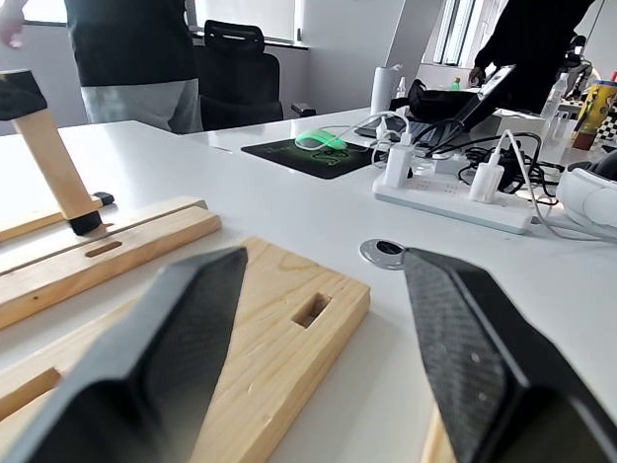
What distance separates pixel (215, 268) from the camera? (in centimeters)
7.9
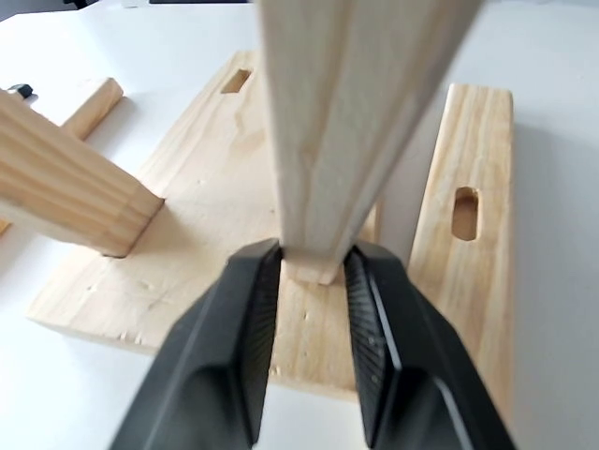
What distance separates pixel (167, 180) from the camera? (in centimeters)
16.1
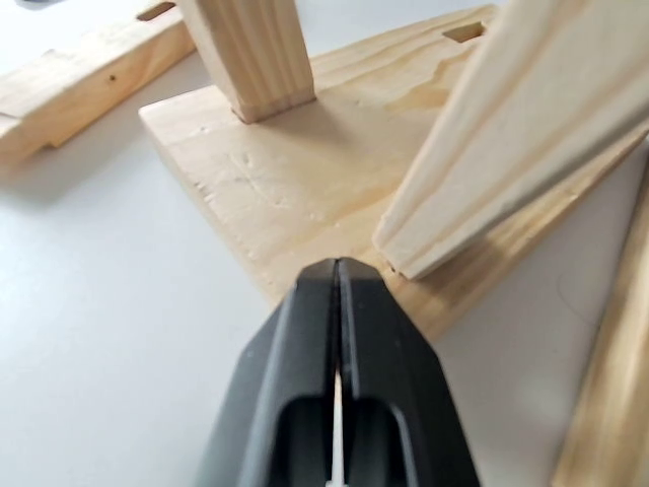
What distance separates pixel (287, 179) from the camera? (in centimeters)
12.1
